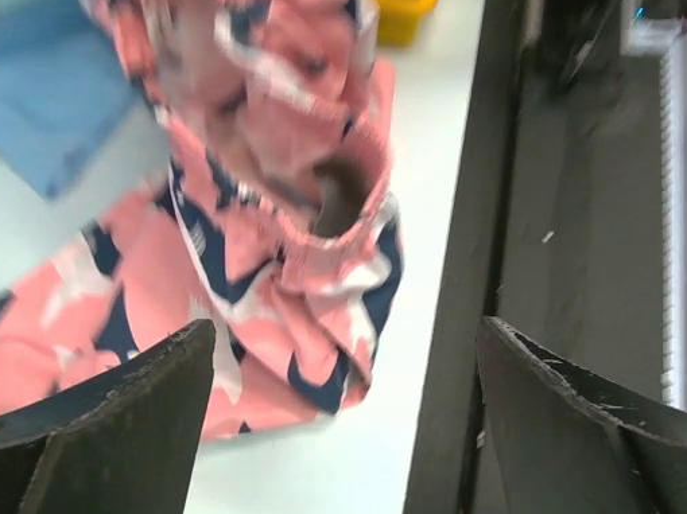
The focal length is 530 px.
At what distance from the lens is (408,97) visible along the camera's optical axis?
44.5 cm

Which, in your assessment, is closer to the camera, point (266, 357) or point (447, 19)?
point (266, 357)

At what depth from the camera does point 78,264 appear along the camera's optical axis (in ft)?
1.28

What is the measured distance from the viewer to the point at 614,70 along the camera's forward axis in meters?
0.44

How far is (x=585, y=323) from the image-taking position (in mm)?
364

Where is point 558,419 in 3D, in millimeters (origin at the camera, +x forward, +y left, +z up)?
(92, -38, -29)

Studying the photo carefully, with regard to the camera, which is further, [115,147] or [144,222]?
[115,147]

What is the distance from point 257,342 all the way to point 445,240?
172 mm

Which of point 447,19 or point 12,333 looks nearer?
point 12,333

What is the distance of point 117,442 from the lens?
3.49 inches

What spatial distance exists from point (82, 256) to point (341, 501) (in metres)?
0.26

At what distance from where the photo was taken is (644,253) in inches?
15.02

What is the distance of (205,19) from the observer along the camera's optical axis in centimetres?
23.2

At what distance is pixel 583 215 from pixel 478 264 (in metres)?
0.09

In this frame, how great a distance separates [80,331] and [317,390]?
0.613 ft

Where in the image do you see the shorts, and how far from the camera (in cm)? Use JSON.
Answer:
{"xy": [266, 145], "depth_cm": 27.0}

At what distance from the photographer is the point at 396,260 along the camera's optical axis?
0.29 meters

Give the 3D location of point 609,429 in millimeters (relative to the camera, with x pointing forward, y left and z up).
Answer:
(74, -39, -25)
